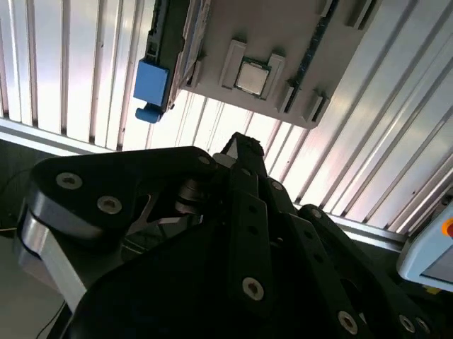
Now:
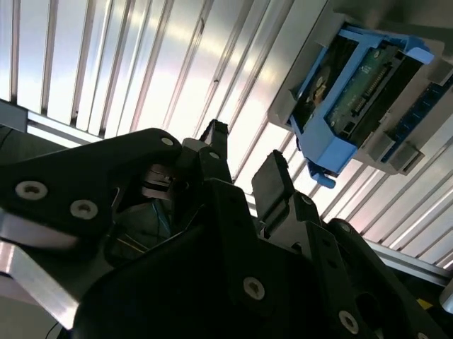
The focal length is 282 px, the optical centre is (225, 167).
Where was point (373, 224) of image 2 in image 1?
[308, 186]
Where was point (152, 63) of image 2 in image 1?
[32, 32]
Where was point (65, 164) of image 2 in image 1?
on the gripper
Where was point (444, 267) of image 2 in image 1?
[396, 231]
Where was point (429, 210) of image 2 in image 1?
[363, 166]
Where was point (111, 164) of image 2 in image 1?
on the gripper
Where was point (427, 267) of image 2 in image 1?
[379, 232]
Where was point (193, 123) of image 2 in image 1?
[91, 94]
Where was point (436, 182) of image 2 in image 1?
[362, 134]
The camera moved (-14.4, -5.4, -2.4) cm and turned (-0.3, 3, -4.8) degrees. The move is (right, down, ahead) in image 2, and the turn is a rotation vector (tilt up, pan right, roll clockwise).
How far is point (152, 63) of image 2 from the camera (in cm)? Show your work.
In image 1: (32, 32)
Lens distortion: small
With the camera's turn undone = (32, 32) rotated by (0.3, -3, 4.8) degrees = (22, 8)
Shift in x = 22 - 152 = -130 px
Pixels from centre = 22 - 225 = -203 px
Depth = (focal length * move right - pixels from centre * move ahead) / shift = (282 * (-14.4) - (-203) * (-2.4)) / (-130) = (-4060.8 - 487.2) / (-130) = -4548 / (-130) = 35.0 cm
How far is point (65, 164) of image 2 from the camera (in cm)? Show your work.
In image 1: it moves with the camera, so can't triangulate
Estimated depth: about 7.9 cm
